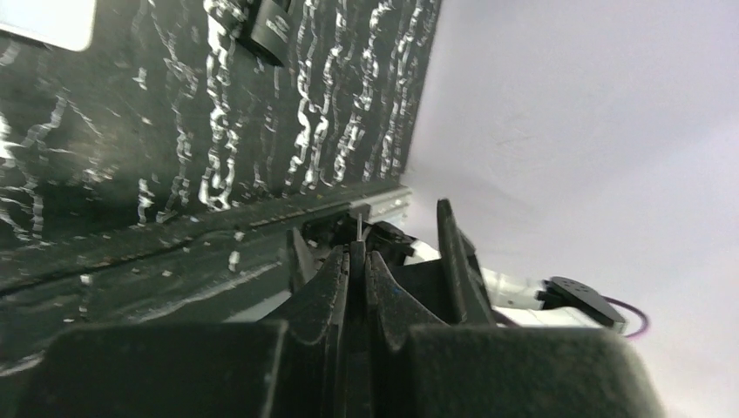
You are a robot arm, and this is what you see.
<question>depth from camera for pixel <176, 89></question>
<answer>13.2 inches</answer>
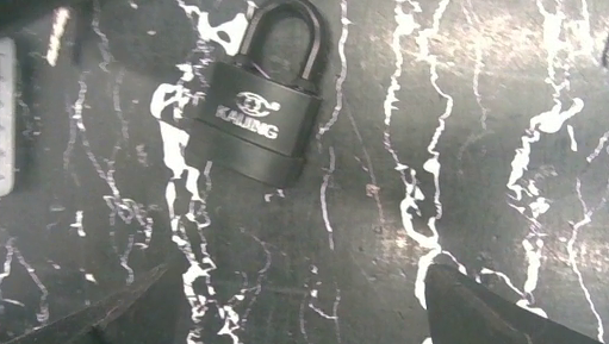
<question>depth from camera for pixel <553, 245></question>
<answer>9.5 inches</answer>
